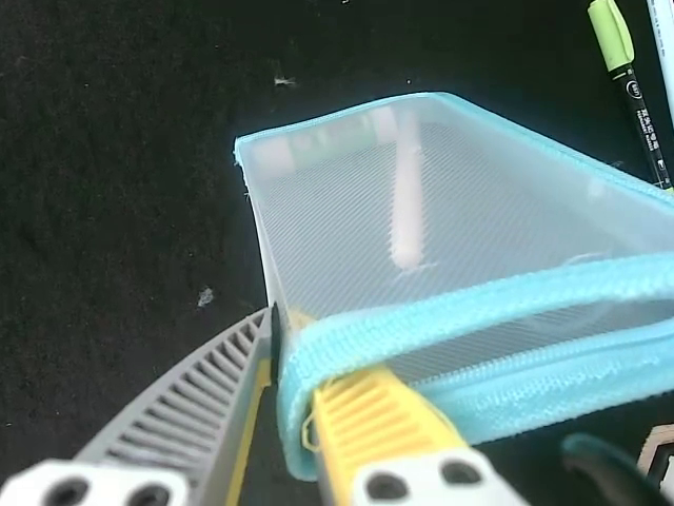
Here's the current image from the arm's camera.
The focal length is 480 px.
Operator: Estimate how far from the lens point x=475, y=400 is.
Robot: 4.2 inches.
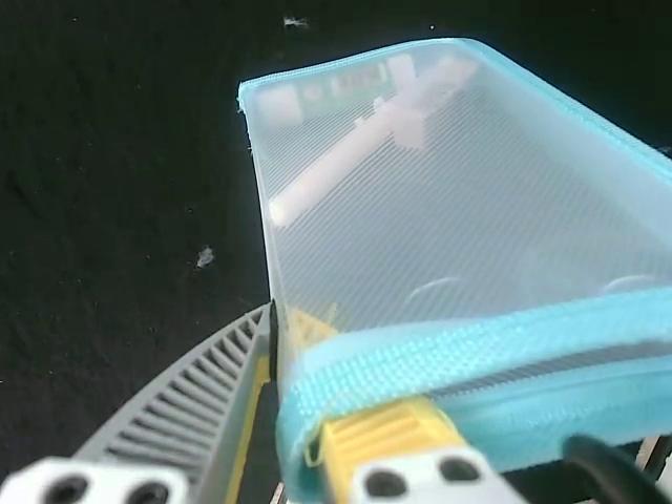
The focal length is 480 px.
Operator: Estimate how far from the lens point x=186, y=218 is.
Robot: 10.8 inches.
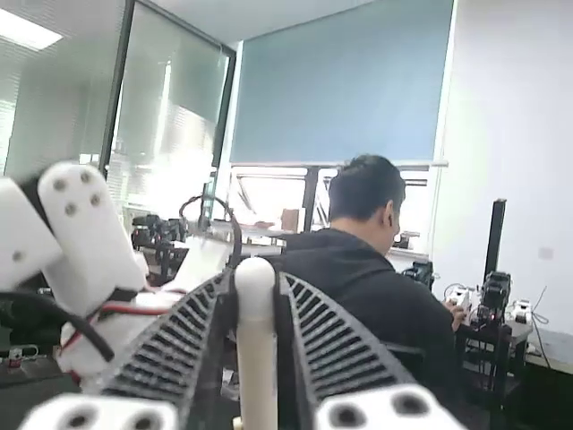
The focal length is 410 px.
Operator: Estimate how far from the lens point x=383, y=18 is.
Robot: 108.1 inches.
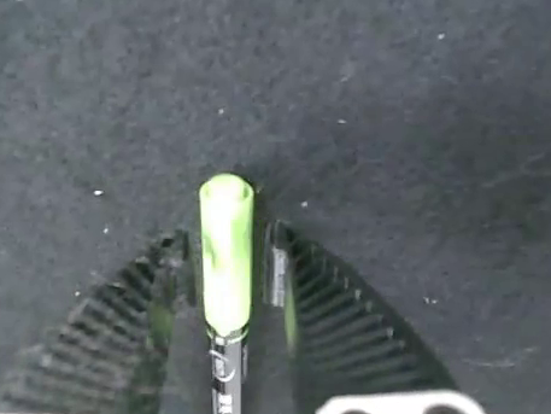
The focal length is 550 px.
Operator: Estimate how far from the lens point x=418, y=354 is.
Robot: 3.8 inches.
